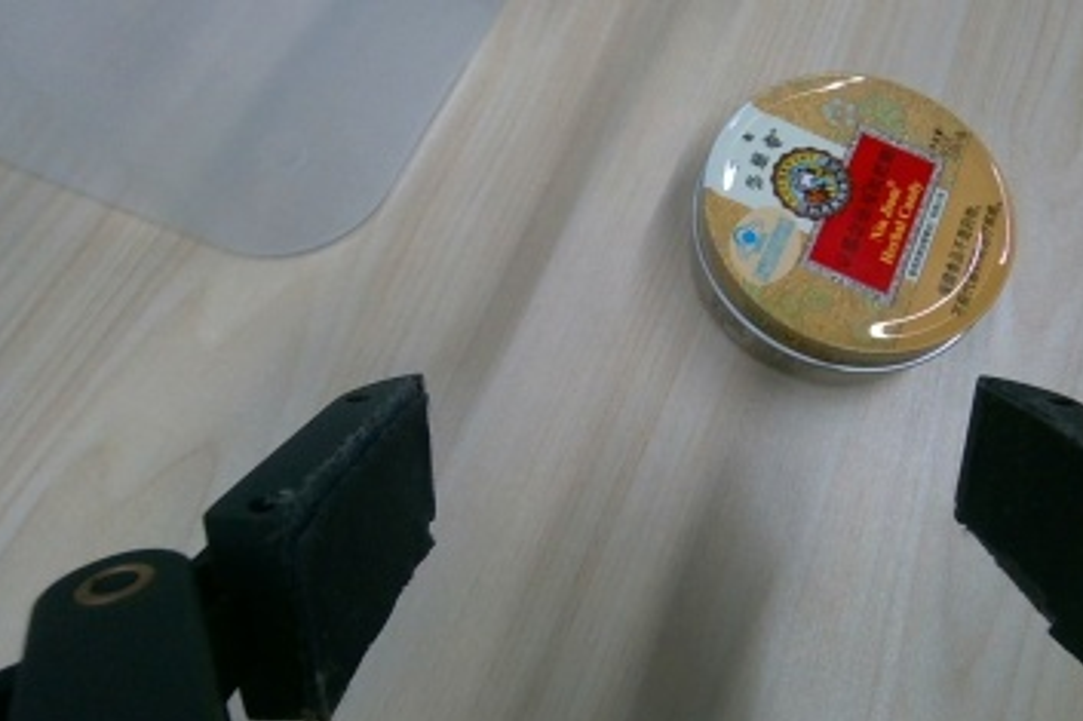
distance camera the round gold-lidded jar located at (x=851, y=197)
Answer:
The camera is 5.8 inches from the round gold-lidded jar located at (x=851, y=197).
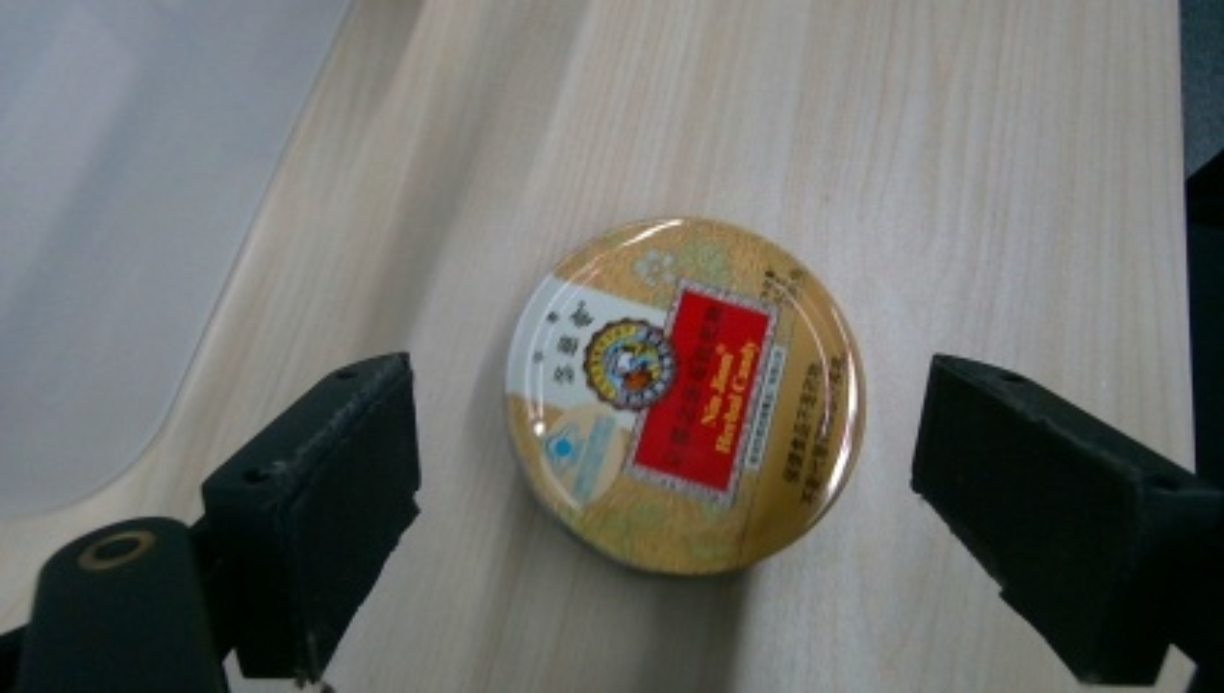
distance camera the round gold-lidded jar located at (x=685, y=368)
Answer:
The camera is 4.8 inches from the round gold-lidded jar located at (x=685, y=368).
